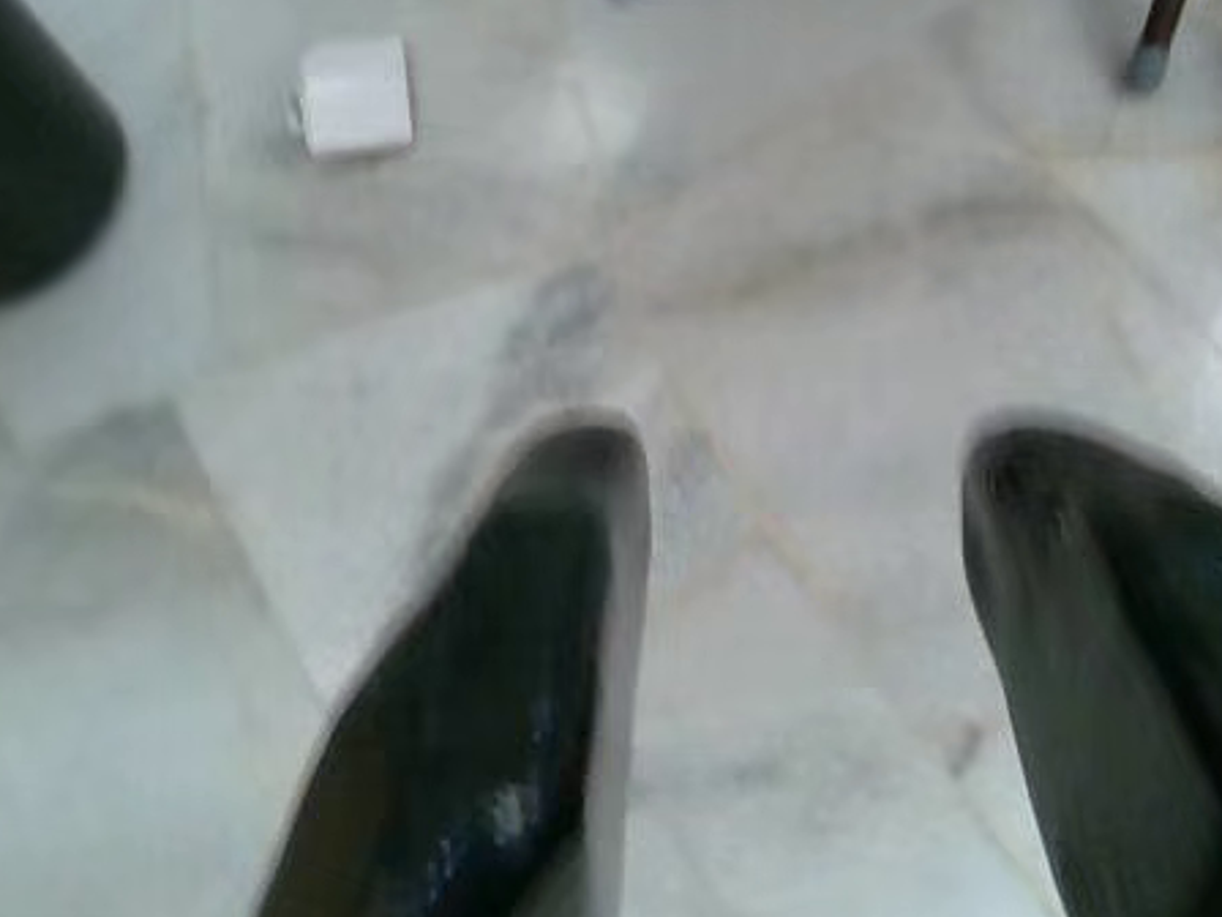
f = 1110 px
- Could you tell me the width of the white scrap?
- approx. 9 cm
